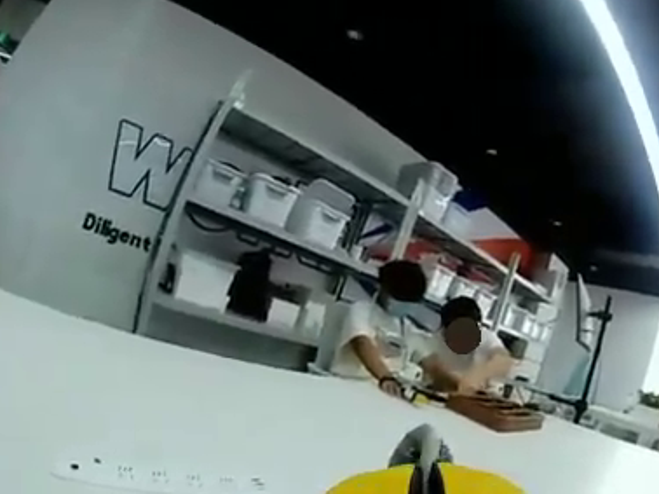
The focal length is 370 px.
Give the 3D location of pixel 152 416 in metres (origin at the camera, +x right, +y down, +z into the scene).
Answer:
(-0.273, 0.226, 0.454)

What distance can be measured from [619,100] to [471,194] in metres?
2.160

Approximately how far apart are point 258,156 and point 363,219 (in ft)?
3.432

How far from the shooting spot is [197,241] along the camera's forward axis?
2473mm

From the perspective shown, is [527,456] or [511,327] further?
[511,327]

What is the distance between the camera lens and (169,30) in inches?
84.76

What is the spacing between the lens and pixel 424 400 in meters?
1.052

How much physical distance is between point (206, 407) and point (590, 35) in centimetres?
243.0

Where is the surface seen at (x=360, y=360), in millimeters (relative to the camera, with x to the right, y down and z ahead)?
(118, 465, 1470)

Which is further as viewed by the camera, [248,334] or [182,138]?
[248,334]

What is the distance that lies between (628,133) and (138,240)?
3.579m

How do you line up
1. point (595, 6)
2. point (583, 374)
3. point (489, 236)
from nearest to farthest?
point (595, 6) → point (583, 374) → point (489, 236)

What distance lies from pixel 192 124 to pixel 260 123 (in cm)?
68.2

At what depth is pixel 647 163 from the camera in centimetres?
216.3

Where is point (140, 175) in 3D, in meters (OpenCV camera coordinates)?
(-1.297, -0.509, 2.232)

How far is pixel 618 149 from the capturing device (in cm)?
222.9

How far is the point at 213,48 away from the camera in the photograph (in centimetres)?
237.1

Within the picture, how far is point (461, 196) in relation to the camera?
379.4 centimetres

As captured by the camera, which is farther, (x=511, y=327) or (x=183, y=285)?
(x=511, y=327)

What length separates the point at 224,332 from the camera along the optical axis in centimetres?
261.3

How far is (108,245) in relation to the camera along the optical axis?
2153 mm

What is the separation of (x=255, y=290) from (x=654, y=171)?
2.886 meters

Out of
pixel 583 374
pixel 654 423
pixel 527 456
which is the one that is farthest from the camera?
pixel 654 423
